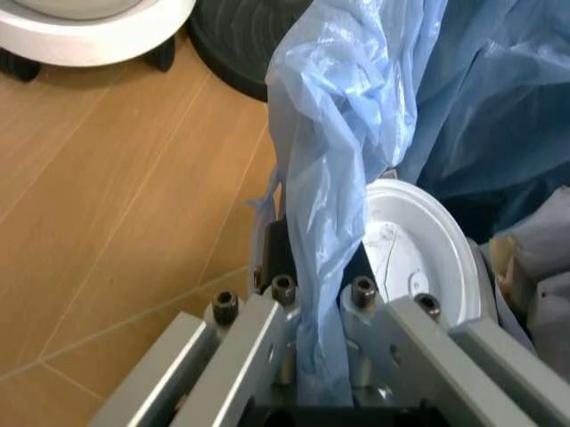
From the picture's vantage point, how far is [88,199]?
0.45 meters

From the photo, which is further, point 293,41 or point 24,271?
point 24,271

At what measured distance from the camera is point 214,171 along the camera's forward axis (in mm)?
512

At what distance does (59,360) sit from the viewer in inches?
14.41

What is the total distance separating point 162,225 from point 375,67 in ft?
1.40

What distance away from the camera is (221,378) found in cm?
6.5

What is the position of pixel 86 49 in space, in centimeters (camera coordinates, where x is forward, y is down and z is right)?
(44.9, -19.2, -30.5)

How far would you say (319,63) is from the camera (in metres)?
0.09

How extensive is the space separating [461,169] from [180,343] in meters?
0.22

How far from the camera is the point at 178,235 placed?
0.46m

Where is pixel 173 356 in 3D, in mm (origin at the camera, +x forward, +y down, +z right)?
(72, 27, -27)

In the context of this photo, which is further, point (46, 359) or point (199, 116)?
point (199, 116)

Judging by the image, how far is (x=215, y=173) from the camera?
512 mm

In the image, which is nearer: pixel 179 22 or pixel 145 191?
pixel 145 191

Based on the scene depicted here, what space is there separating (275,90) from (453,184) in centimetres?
19.1

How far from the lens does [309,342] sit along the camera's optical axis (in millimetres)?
94

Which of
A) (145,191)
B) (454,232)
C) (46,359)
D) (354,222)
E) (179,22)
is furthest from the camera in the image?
(179,22)

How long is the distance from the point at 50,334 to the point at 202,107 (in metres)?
0.36

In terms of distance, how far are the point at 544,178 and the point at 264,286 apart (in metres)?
0.21

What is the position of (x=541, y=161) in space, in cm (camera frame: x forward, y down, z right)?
(18.4, -2.5, 16.8)

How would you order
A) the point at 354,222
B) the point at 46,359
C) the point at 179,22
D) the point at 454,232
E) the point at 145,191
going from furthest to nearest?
the point at 179,22 > the point at 145,191 > the point at 46,359 > the point at 454,232 > the point at 354,222

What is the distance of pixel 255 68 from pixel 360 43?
515 millimetres

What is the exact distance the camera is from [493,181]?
0.20 metres
